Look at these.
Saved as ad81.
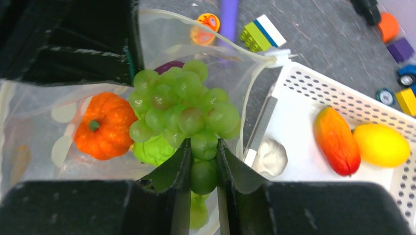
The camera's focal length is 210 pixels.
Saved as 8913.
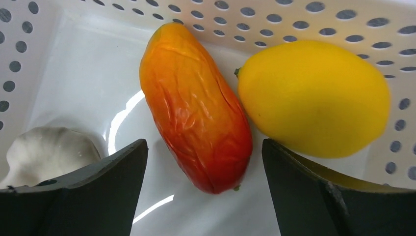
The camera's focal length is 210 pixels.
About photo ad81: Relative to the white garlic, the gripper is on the left.
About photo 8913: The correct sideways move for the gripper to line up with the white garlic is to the left.
